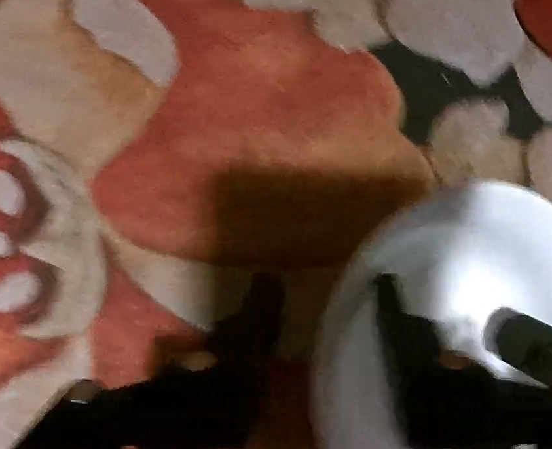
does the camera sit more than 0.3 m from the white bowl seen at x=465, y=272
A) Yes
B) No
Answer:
B
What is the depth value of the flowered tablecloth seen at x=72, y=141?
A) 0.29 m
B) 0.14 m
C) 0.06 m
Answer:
B
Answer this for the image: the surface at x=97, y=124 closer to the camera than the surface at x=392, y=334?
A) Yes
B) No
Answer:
B
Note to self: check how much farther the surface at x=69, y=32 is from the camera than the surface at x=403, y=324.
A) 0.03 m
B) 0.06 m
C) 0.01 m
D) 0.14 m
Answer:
B
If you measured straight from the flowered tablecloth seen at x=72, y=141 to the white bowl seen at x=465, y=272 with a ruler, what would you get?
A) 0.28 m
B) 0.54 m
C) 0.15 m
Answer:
C
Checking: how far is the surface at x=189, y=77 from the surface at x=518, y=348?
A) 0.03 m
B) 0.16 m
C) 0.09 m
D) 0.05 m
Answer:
B
